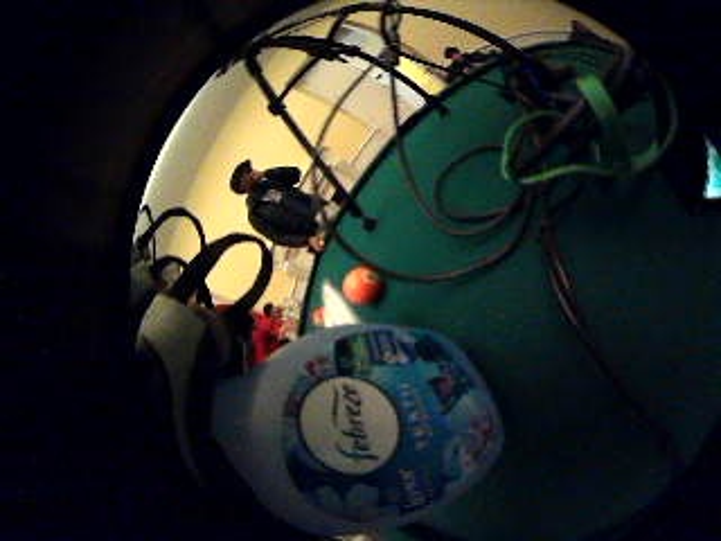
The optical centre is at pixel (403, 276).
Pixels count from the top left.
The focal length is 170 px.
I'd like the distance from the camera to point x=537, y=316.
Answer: roughly 0.099 meters
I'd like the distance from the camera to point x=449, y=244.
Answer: roughly 0.193 meters
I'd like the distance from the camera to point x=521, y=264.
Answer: roughly 0.119 meters
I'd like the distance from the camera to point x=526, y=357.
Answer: roughly 0.095 meters
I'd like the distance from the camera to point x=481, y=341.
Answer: roughly 0.128 meters
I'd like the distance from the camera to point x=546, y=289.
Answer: roughly 0.099 meters
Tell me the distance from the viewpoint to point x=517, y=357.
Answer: roughly 0.101 meters
